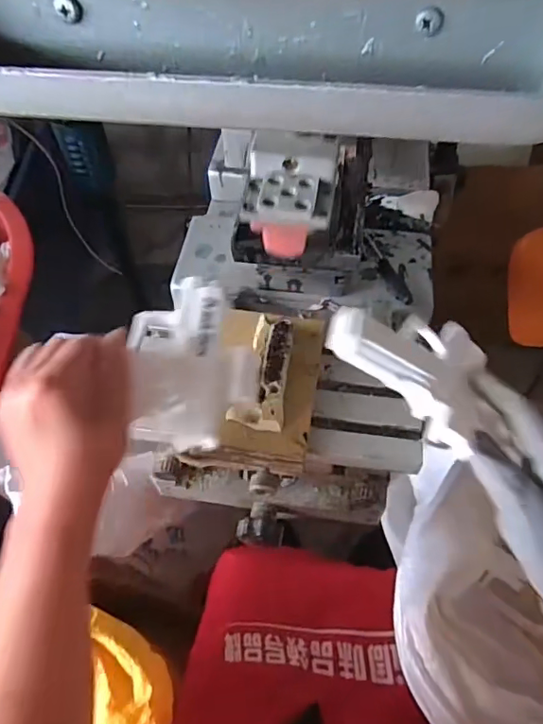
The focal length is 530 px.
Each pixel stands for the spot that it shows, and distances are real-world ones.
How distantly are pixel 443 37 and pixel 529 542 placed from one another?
0.26m

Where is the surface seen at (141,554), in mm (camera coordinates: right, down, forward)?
(-207, 307, 842)

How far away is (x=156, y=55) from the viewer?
0.19 m

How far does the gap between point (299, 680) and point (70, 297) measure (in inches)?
52.68

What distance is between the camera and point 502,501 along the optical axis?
305 millimetres

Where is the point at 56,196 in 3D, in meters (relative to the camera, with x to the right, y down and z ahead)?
(-0.588, -0.453, 1.442)

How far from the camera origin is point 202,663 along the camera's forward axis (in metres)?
0.54

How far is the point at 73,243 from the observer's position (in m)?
1.54

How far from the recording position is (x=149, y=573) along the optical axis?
0.82 metres

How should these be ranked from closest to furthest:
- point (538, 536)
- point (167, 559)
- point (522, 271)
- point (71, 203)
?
point (538, 536) → point (522, 271) → point (167, 559) → point (71, 203)

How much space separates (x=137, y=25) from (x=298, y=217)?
0.619 feet

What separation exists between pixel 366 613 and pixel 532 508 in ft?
1.26

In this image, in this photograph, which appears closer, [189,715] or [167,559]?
[189,715]

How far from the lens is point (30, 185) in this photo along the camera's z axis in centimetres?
138.9

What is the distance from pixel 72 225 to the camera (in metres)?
1.50

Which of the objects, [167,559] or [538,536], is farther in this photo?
[167,559]

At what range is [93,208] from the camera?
1.49 metres

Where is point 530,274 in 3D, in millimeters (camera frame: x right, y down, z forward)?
(349, -118, 712)

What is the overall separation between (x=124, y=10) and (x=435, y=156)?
0.68 m

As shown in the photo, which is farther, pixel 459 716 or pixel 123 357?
pixel 459 716

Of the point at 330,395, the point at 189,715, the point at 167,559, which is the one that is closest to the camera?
the point at 330,395

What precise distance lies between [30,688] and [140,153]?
1.56 meters

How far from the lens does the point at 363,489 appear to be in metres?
0.40
